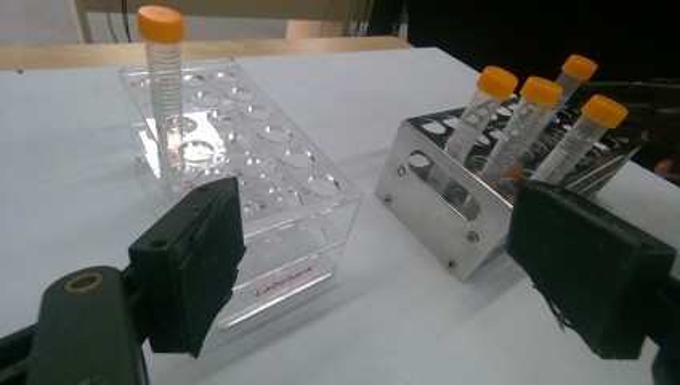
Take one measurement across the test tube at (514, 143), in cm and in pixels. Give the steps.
True size ≈ 6.4 cm
Opposite edges: (496, 180), (546, 81)
Apparent size = √((546 - 496)² + (180 - 81)²) = 111 px
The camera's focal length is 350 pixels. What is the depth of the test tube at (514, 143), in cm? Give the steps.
Distance from the camera = focal length × true size / apparent size = 350 × 6.4 / 111 = 20.2 cm
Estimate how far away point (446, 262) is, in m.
0.251
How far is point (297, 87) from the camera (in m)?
0.407
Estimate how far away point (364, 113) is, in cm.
39.8
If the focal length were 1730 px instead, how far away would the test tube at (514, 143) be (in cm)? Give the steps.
Distance from the camera = focal length × true size / apparent size = 1730 × 6.4 / 111 = 99.7 cm
